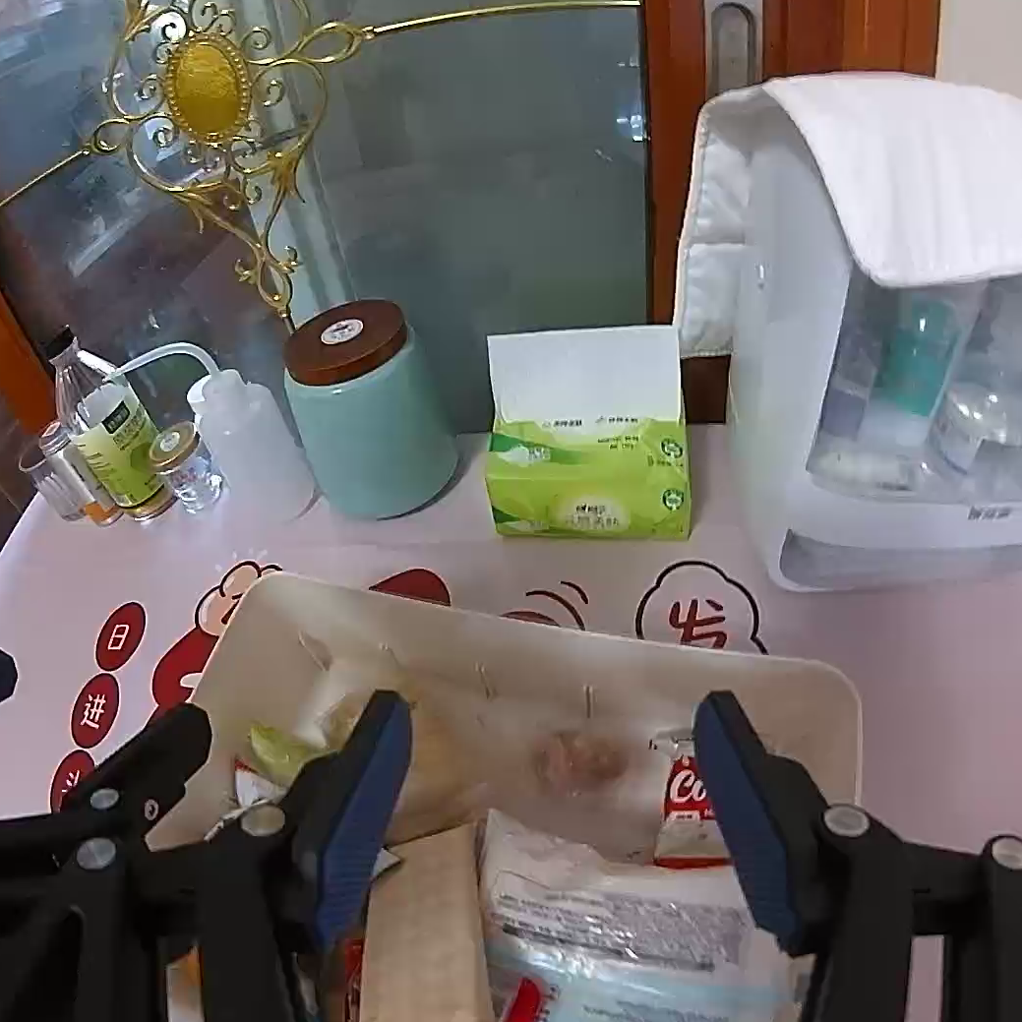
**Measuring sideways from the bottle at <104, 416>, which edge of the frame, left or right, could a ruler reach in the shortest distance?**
Left.

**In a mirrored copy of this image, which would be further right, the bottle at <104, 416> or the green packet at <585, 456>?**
The bottle.

